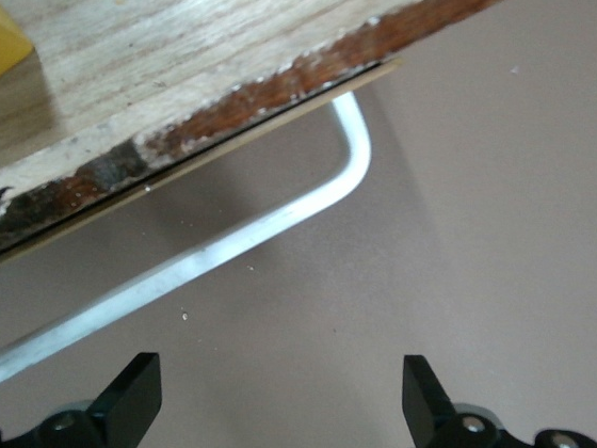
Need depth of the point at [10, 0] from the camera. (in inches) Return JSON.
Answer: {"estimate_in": 8.0}
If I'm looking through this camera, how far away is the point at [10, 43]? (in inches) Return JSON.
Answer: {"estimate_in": 7.6}
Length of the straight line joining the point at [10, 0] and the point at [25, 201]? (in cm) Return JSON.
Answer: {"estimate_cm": 16.3}
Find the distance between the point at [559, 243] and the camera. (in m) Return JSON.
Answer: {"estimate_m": 0.321}
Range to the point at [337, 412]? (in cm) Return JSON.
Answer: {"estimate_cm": 30.3}
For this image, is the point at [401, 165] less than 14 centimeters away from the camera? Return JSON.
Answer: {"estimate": false}
